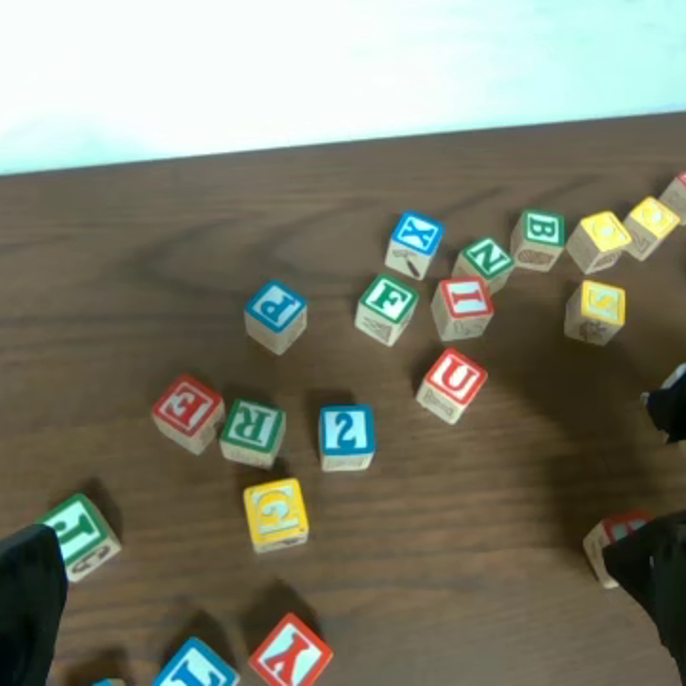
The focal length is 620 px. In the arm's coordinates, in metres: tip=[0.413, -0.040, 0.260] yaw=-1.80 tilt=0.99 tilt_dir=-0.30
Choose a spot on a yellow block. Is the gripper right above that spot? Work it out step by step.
Yellow block: pixel (277, 513)
Going straight down, the gripper lands at: (297, 657)
Error right in the image: about -0.015 m
Error up in the image: about 0.068 m
Image right, in the arm's axes = (cos(yaw), sin(yaw)) = (cos(-1.80), sin(-1.80)) = (-0.227, -0.974)
Image up, in the arm's axes = (-sin(yaw), cos(yaw)) = (0.974, -0.227)
Move = error right * image right + error up * image up = -0.015 * (-0.227, -0.974) + 0.068 * (0.974, -0.227) = (0.070, -0.001) m
New position = tip + move = (0.413, -0.040) + (0.070, -0.001) = (0.483, -0.041) m
Length of the move = sqrt(0.070^2 + (-0.001)^2) = 0.070 m
Lined up (within 0.02 m)? 0.070 >= 0.02, so no
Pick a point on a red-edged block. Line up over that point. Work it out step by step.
Red-edged block: pixel (187, 412)
Going straight down, the gripper lands at: (297, 657)
Error right in the image: about -0.070 m
Error up in the image: about 0.123 m
Image right, in the arm's axes = (cos(yaw), sin(yaw)) = (cos(-1.80), sin(-1.80)) = (-0.227, -0.974)
Image up, in the arm's axes = (-sin(yaw), cos(yaw)) = (0.974, -0.227)
Move = error right * image right + error up * image up = -0.070 * (-0.227, -0.974) + 0.123 * (0.974, -0.227) = (0.136, 0.040) m
New position = tip + move = (0.413, -0.040) + (0.136, 0.040) = (0.549, 0.000) m
Length of the move = sqrt(0.136^2 + 0.040^2) = 0.142 m
Lined up already (within 0.02 m)? 0.142 >= 0.02, so no
